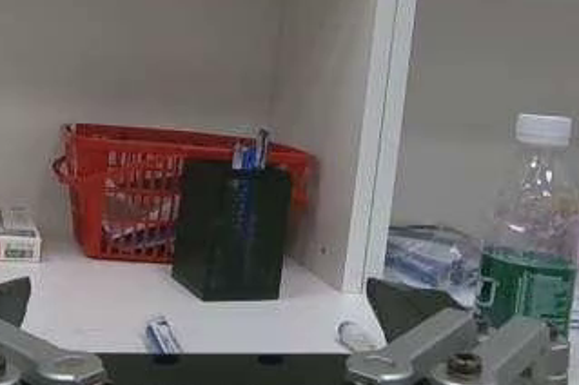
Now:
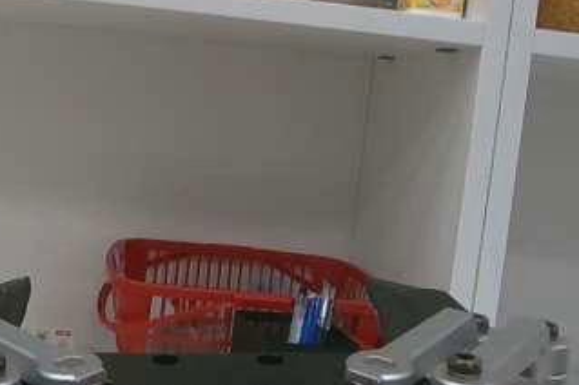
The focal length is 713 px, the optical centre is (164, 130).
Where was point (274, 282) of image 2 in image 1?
hidden
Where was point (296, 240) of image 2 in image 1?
[222, 125]
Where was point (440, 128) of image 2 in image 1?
[349, 4]
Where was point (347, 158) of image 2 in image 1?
[265, 52]
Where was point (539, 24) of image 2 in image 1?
out of view
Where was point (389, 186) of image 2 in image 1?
[304, 67]
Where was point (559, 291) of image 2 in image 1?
[439, 167]
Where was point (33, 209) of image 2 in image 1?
out of view
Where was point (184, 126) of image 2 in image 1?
[121, 21]
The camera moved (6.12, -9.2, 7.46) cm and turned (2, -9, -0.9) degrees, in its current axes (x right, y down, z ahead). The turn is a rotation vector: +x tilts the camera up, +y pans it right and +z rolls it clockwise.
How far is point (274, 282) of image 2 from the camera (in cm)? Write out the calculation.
Same point in image 1: hidden, so can't triangulate
Depth ≈ 74.7 cm
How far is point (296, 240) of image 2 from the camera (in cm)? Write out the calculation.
Same point in image 1: (222, 125)
Lens distortion: small
Without the rotation = (222, 125) rotated by (-2, 9, 0.9) degrees = (337, 152)
Parallax in y = 152 − 240 = -88 px
Pixels from centre = 152 − 130 = 22 px
Depth = (focal length × move down − pixels from centre × move ahead) ÷ parallax = (713 × (-9.2) − 22 × 7.46) ÷ (-88) = (-6559.6 − 164.12) ÷ (-88) = -6723.72 ÷ (-88) = 76.4 cm
